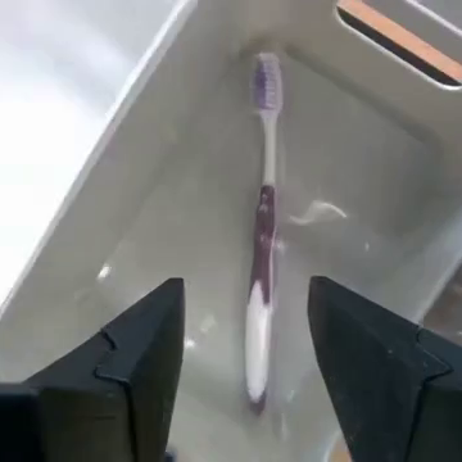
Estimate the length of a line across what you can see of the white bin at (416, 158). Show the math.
Real span ~ 14.0 cm
Edges: (106, 134), (421, 315)
Span in the image = sqrt((421 - 106)**2 + (315 - 134)**2) = 363 px
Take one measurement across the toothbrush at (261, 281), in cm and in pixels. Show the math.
Real span ~ 18.5 cm
Edges: (257, 412), (268, 53)
Span in the image = sqrt((268 - 257)**2 + (412 - 53)**2) = 359 px
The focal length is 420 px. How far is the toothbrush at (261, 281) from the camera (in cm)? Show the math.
Depth = focal length * real span / span in the image = 420 * 18.5 / 359 = 21.6 cm
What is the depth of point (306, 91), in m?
0.214
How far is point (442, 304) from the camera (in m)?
0.216
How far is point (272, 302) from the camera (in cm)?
21.6
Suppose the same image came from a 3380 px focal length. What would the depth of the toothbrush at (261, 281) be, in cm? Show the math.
Depth = focal length * real span / span in the image = 3380 * 18.5 / 359 = 174.2 cm
